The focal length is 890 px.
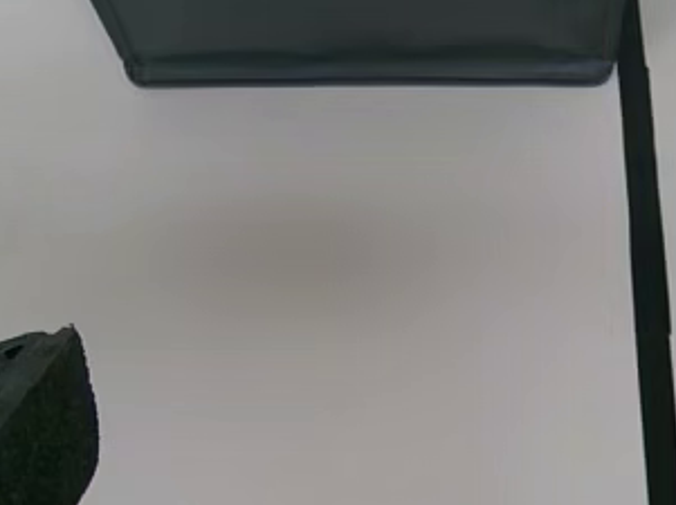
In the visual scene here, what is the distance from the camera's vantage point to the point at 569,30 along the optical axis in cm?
49.0

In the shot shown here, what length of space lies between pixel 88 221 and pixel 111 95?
0.285 ft

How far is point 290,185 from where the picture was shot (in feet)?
1.693

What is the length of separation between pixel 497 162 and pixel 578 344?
0.394ft

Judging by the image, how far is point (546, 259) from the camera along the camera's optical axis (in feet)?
1.565

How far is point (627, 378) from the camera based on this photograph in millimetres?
441

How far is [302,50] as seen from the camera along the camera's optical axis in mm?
520

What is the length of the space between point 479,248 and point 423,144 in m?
0.075

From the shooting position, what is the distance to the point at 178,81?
549 mm

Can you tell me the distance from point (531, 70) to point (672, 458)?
239 millimetres

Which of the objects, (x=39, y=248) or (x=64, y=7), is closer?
(x=39, y=248)

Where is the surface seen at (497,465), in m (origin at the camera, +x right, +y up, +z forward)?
(0.079, -0.106, 0.428)

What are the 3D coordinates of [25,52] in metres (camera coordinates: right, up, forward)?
(-0.190, 0.123, 0.579)

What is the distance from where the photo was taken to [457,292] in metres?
0.473

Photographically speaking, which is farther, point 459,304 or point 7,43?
point 7,43

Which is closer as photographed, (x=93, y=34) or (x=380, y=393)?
(x=380, y=393)

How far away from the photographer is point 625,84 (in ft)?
1.728

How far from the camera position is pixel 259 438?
0.448 metres

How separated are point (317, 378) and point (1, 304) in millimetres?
177

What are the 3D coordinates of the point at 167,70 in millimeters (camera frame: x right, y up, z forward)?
(-99, 107, 544)

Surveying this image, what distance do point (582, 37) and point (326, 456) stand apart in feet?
0.893
